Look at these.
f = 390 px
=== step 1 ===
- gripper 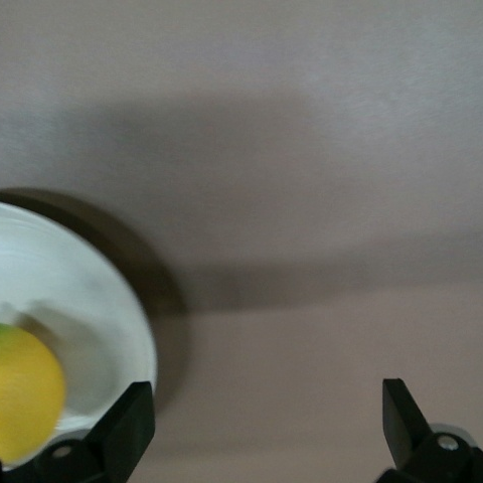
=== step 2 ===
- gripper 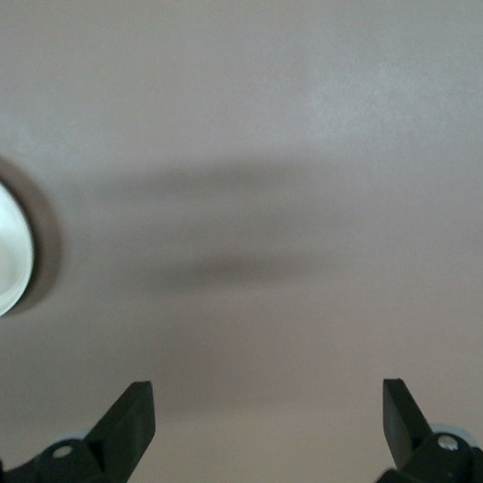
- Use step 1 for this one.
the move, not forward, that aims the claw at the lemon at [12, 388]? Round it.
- Left by 15 centimetres, down by 3 centimetres
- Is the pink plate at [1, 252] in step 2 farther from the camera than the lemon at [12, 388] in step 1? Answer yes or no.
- Yes
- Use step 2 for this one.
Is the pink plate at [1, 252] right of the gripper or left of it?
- Left
